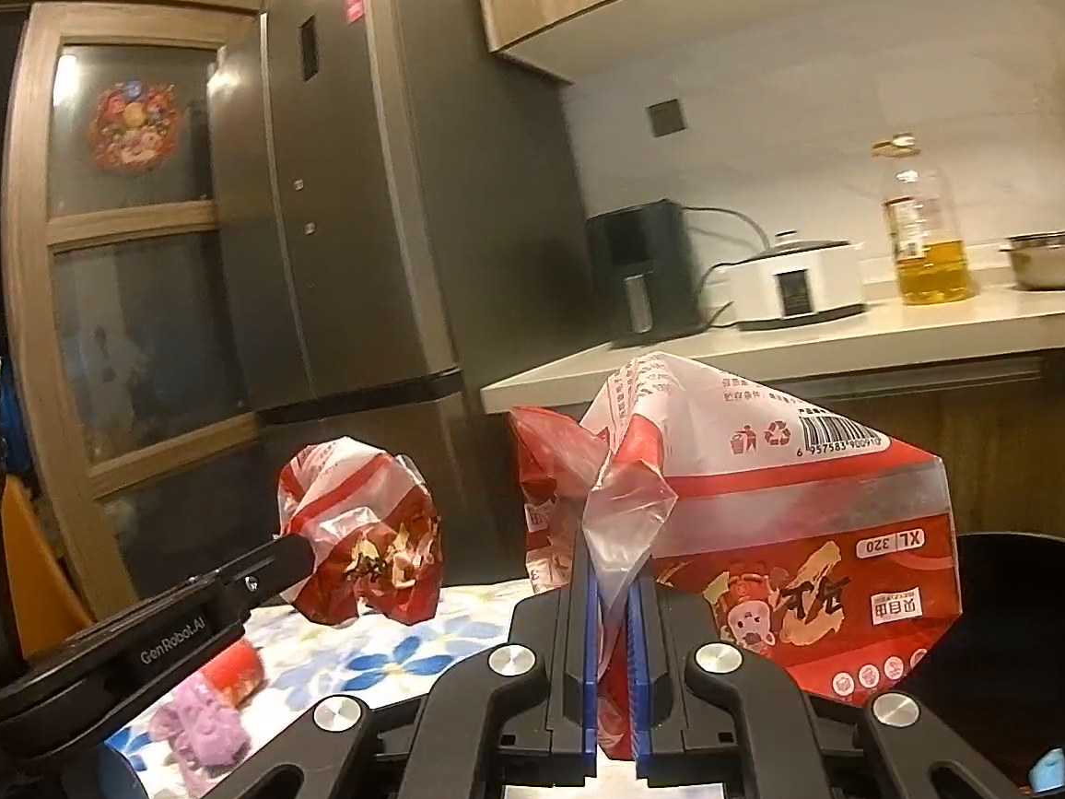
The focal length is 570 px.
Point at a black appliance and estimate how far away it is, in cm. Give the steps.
Location: (646, 280)
Edges: (595, 283), (693, 264)
Size in the image = sqrt((693 - 595)**2 + (283 - 264)**2) = 100 px
Actual size ~ 22.0 cm
Distance = focal length * actual size / size in the image = 570 * 22.0 / 100 = 125.4 cm
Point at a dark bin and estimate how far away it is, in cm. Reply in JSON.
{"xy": [1060, 646], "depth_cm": 26.8}
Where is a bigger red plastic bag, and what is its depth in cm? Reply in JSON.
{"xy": [809, 525], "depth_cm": 13.6}
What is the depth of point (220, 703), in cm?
32.4
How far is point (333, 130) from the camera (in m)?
0.904
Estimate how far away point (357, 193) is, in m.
0.912
